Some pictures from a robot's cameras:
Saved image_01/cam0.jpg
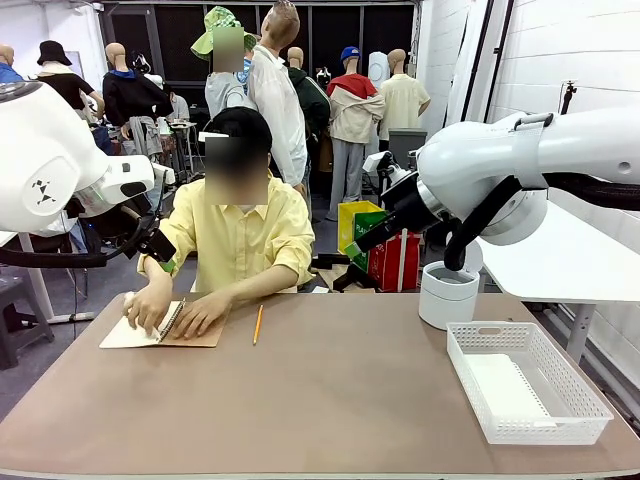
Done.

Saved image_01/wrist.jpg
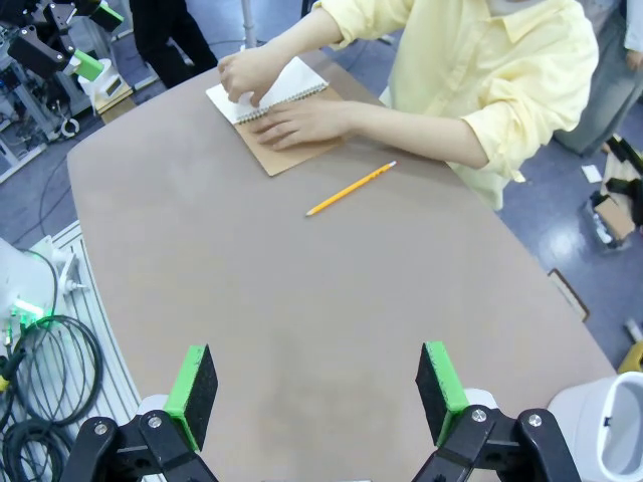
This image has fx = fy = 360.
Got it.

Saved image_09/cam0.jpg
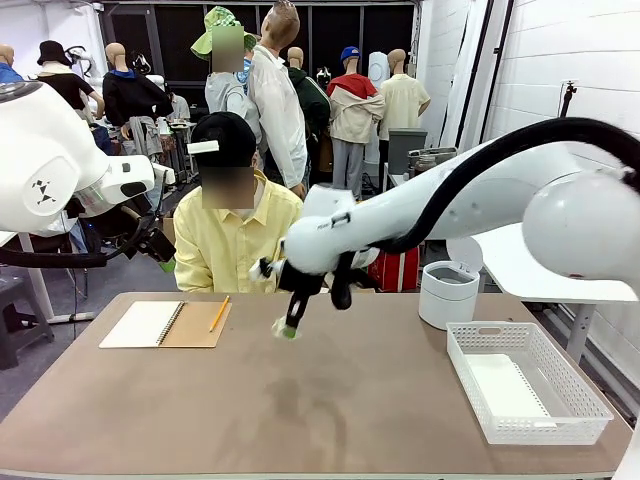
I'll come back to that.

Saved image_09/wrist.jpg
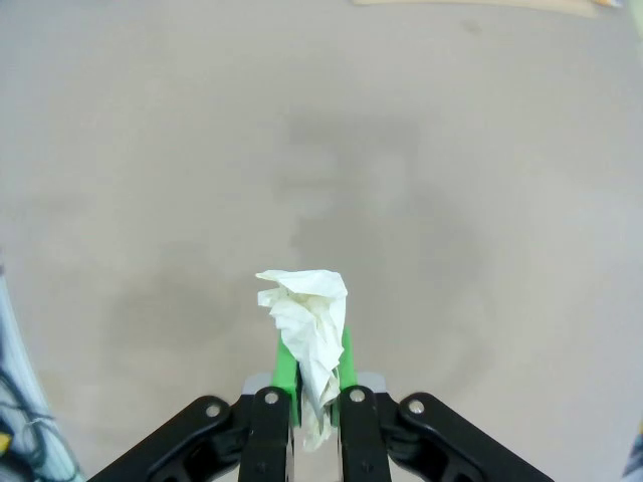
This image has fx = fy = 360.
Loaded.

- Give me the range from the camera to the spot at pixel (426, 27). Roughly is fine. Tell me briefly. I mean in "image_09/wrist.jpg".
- About 20 cm from the camera.
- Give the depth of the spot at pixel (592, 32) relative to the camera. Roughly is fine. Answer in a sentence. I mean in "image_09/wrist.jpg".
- That's 20 cm.
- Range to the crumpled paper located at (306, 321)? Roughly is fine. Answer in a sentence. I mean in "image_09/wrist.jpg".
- The crumpled paper located at (306, 321) sits about 12 cm away.
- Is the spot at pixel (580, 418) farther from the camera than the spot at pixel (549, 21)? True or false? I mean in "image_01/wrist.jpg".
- False.
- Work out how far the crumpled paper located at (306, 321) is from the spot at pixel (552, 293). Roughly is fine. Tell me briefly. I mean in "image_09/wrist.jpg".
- About 21 cm.
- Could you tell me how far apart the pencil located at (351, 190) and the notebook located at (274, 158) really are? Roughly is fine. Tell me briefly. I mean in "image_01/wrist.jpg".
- Close to 14 cm.
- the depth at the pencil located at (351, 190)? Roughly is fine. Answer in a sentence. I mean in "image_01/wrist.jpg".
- It's about 56 cm away.
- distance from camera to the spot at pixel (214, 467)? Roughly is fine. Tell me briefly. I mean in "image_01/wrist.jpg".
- 39 cm.
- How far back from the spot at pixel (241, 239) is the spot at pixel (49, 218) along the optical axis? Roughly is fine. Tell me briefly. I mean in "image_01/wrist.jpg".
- 109 cm behind.
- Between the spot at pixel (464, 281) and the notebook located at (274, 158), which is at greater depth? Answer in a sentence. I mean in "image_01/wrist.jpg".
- The more distant is the notebook located at (274, 158).
